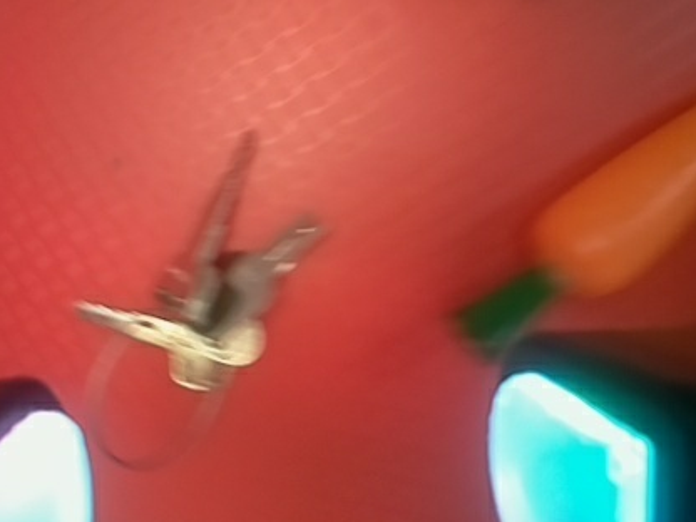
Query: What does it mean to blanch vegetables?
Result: Boil them briefly, then cool them in ice water
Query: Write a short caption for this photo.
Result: Blurry view of keys on red
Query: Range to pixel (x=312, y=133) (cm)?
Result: 17.0
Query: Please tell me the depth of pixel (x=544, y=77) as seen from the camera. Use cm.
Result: 16.9
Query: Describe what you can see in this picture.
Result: A bunch of keys on a thin ring lies on a red surface, and an orange object with a green end is off to the right. Two dark gripper fingers with brightly lit faces, one whitish and one turquoise, poke in at the bottom corners. The picture is rather blurry.
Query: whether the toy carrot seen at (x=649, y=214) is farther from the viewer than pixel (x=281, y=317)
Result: no
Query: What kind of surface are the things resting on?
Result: A red, lightly textured surface
